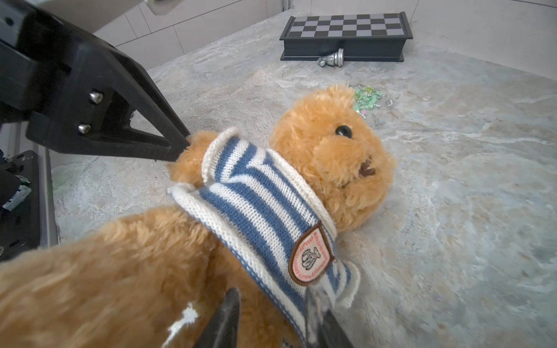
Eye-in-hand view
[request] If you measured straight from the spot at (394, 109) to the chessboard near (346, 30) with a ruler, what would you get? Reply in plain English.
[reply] The real-world distance between the spot at (394, 109) and the chessboard near (346, 30) is approximately 21.1 centimetres.
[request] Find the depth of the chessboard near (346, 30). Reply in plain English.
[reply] Along the camera's viewing axis, the chessboard near (346, 30) is 40.3 centimetres out.
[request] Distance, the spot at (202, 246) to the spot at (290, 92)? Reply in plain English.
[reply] The distance separating the spot at (202, 246) and the spot at (290, 92) is roughly 33.5 centimetres.
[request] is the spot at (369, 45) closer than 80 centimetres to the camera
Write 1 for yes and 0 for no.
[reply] 1
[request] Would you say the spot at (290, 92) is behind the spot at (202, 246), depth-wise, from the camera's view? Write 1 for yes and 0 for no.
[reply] 1
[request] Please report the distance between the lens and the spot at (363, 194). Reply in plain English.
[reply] The distance between the lens and the spot at (363, 194) is 14.2 centimetres.
